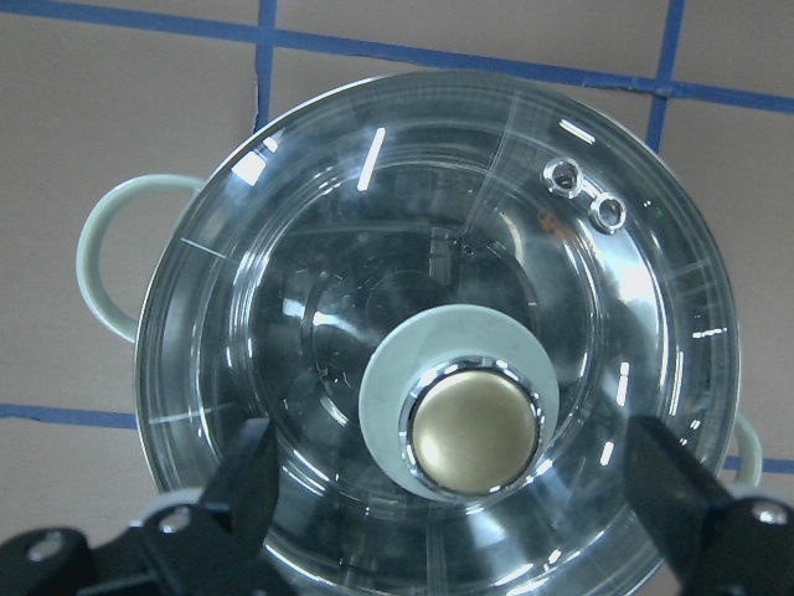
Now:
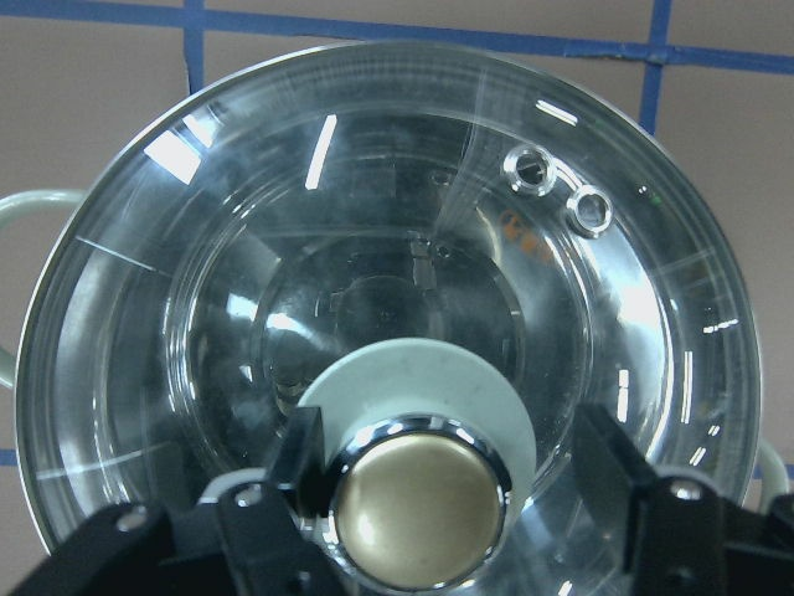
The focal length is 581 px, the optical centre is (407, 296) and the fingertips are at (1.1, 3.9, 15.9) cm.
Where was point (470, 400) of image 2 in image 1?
[511, 354]
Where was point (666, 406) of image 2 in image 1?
[658, 399]
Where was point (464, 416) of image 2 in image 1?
[509, 360]
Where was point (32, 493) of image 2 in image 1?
[145, 434]
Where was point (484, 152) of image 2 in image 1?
[510, 162]
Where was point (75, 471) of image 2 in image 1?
[173, 419]
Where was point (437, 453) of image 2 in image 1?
[488, 386]
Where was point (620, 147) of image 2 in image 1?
[633, 164]
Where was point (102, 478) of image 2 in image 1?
[190, 426]
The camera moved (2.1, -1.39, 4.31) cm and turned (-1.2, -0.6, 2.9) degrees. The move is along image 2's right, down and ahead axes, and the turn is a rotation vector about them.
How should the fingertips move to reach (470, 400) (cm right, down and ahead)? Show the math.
Match in image 1: (511, 354)
Lens distortion: small
Without the rotation = (511, 354) rotated by (1.2, 0.6, -2.9) degrees = (520, 336)
Parallax in y = 336 - 400 = -64 px
Pixels from centre = 336 - 296 = 40 px
Depth = (focal length × move down - pixels from centre × move ahead) / parallax = (581 × (-1.39) - 40 × 4.31) / (-64) = (-807.59 - 172.4) / (-64) = -979.99 / (-64) = 15.3 cm
Right of the camera = (x - centre x) × depth / focal length = (470 - 407) × 15.3 / 581 = 1.7 cm
Down from the camera = (y - centre y) × depth / focal length = (400 - 296) × 15.3 / 581 = 2.7 cm
From the fingertips = (right, down, depth) - fingertips = (1.7, 2.7, 15.3) - (1.1, 3.9, 15.9) = (0.6, -1.2, -0.6) cm
Would the fingertips close on that exact spot? maybe
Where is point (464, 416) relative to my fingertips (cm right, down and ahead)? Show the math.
Match in image 1: (509, 360)
Lens distortion: small
Without the rotation = (509, 360) rotated by (1.2, 0.6, -2.9) degrees = (518, 342)
Parallax in y = 342 - 416 = -74 px
Pixels from centre = 342 - 296 = 46 px
Depth = (focal length × move down - pixels from centre × move ahead) / parallax = (581 × (-1.39) - 46 × 4.31) / (-74) = (-807.59 - 198.26) / (-74) = -1005.85 / (-74) = 13.6 cm
Right of the camera = (x - centre x) × depth / focal length = (464 - 407) × 13.6 / 581 = 1.3 cm
Down from the camera = (y - centre y) × depth / focal length = (416 - 296) × 13.6 / 581 = 2.8 cm
From the fingertips = (right, down, depth) - fingertips = (1.3, 2.8, 13.6) - (1.1, 3.9, 15.9) = (0.2, -1.1, -2.3) cm
Would the fingertips close on that exact spot? maybe
